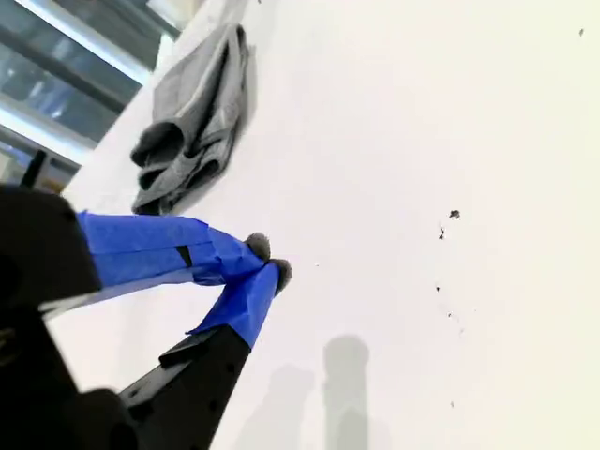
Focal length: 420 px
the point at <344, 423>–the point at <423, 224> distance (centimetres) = 9
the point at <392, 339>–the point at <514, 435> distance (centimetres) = 5
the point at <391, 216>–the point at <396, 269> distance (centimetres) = 3
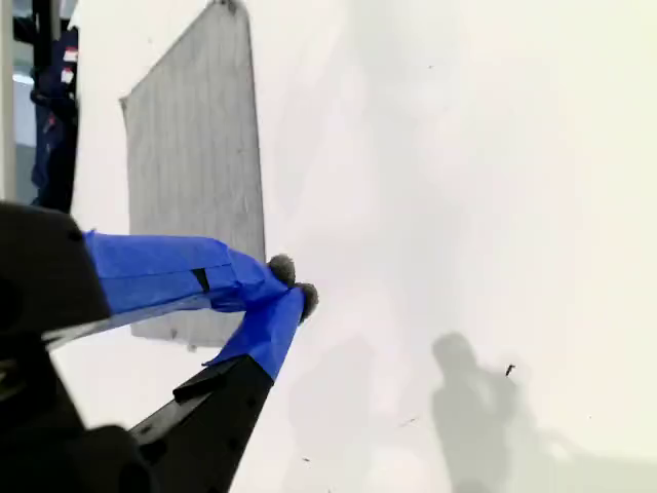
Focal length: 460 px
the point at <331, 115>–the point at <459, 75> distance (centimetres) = 9
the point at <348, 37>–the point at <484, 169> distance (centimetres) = 12
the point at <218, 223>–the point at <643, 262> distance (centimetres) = 28
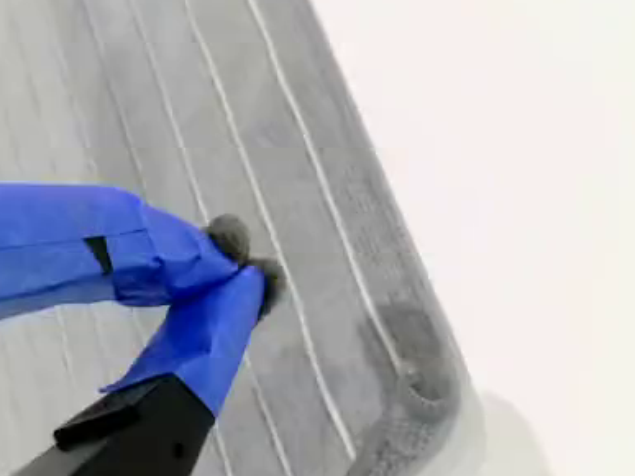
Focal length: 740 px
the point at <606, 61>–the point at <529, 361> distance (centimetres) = 7
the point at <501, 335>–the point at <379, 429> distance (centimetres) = 4
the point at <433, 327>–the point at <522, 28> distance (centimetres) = 7
